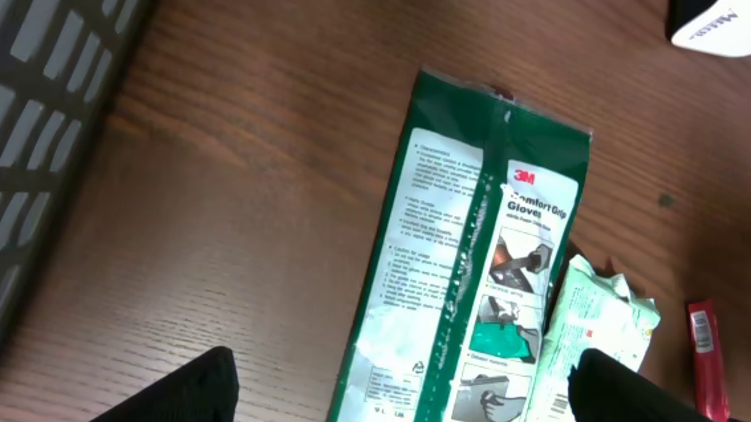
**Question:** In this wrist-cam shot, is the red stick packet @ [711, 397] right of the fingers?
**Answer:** Yes.

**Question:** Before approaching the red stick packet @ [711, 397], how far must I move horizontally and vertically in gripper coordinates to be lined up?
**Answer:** It's 0.26m right and 0.21m down.

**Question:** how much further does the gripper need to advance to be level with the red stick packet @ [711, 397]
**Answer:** Roughly 0.18m ahead of the tips.

